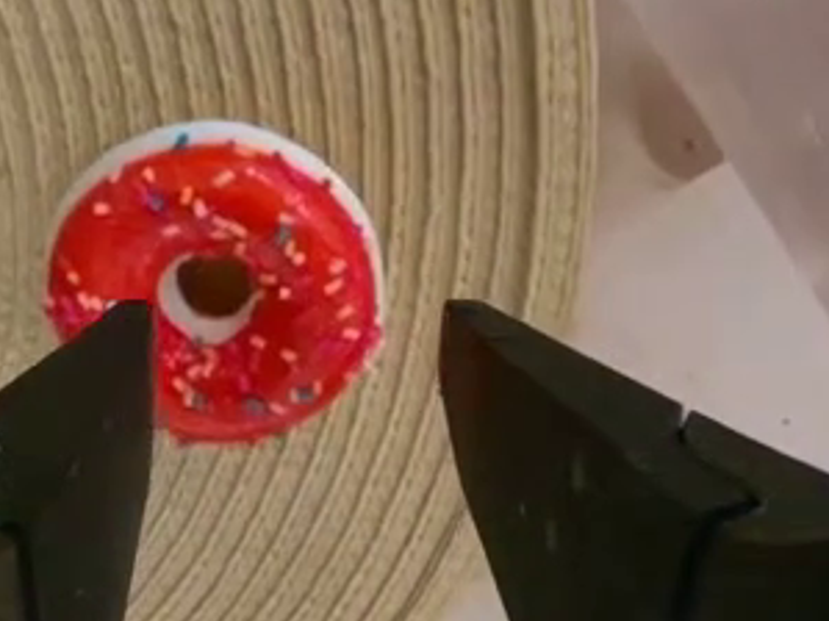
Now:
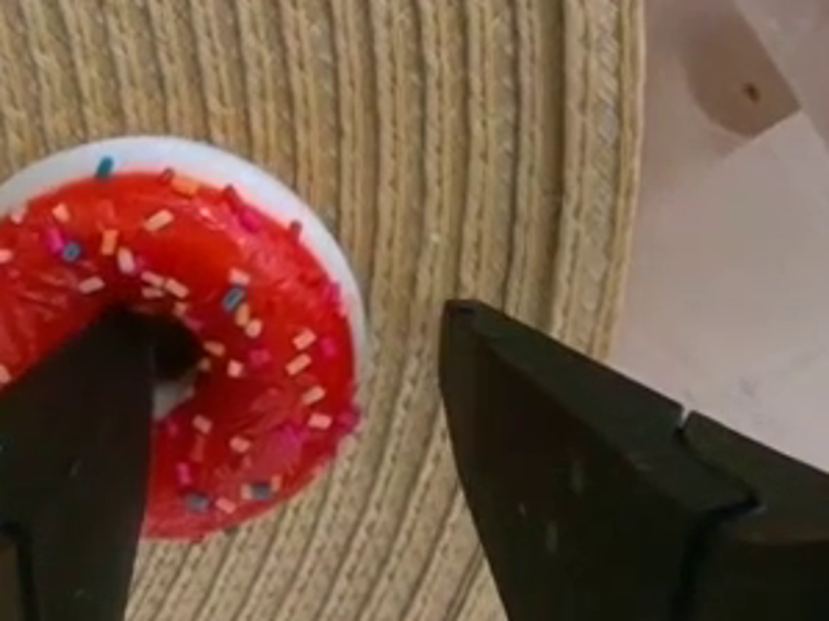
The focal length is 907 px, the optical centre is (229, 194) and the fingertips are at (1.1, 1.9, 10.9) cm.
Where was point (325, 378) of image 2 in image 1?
[354, 298]
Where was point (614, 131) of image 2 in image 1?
[574, 118]
